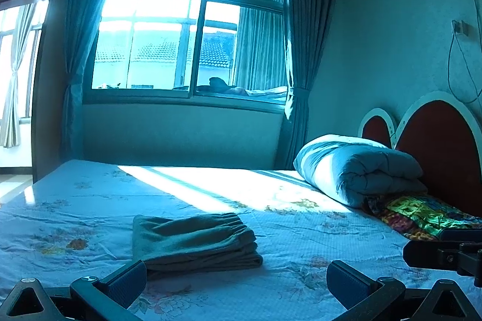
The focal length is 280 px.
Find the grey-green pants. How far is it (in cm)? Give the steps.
Position in the image: (193, 241)
Edge pixels: (131, 245), (255, 243)
Size in the image = sqrt((255 - 131)^2 + (245 - 243)^2) = 124 px
Actual size: about 29.5 cm
Depth = focal length * actual size / size in the image = 280 * 29.5 / 124 = 66.6 cm
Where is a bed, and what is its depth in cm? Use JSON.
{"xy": [54, 221], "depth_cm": 70.0}
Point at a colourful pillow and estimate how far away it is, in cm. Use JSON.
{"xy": [421, 214], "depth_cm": 89.4}
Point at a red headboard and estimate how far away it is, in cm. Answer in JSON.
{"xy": [450, 148], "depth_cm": 105.8}
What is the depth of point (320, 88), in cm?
204.1
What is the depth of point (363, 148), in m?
1.169
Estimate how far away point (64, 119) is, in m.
1.562
